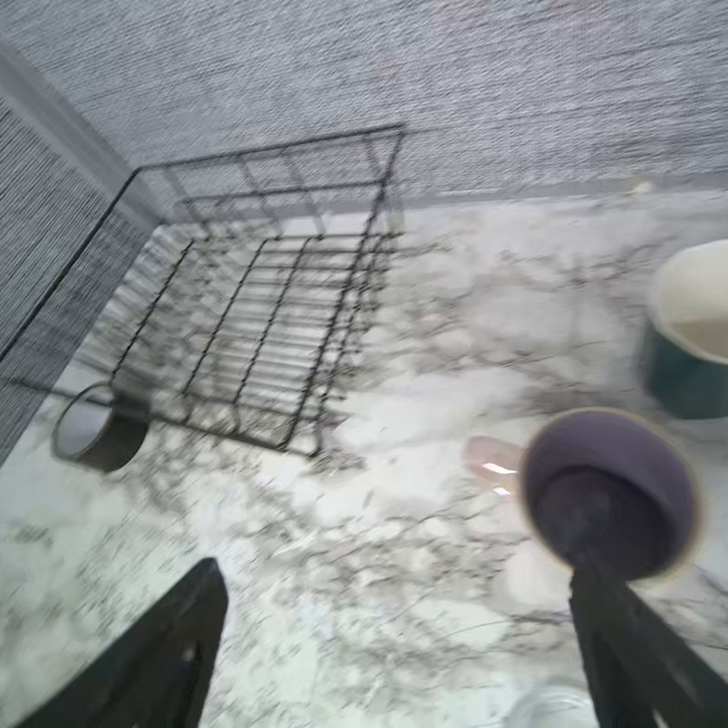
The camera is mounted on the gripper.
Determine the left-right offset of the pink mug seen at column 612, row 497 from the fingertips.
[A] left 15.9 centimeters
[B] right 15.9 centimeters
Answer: B
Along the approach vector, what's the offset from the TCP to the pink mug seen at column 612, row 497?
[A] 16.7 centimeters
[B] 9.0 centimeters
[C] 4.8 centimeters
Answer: A
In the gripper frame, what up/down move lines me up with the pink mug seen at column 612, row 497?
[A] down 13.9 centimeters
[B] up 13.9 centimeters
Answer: A
